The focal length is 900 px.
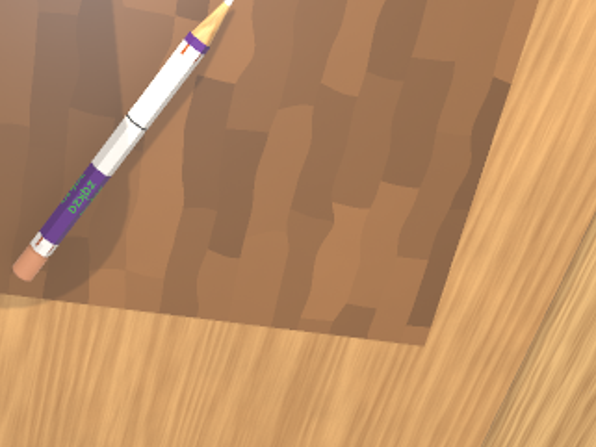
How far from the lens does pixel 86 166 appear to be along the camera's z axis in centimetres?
36.0

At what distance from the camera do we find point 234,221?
381mm

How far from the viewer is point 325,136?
0.38 meters

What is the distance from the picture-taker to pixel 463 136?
38.8 cm

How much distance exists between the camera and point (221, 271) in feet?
1.27

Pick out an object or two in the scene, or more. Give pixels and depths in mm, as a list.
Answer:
- pencil (121, 143): 350 mm

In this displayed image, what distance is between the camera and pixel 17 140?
0.35 m

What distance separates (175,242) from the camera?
1.244ft
